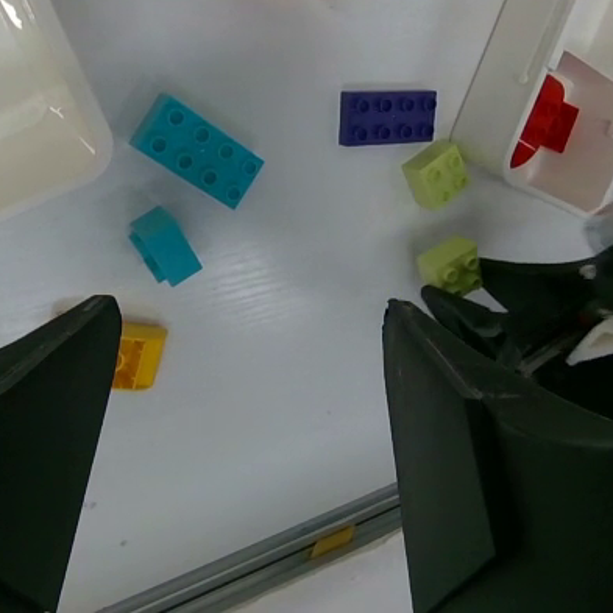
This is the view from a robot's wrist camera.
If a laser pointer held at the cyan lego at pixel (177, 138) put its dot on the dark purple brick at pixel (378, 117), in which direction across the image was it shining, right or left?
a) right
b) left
a
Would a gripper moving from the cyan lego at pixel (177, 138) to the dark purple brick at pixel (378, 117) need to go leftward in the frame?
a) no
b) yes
a
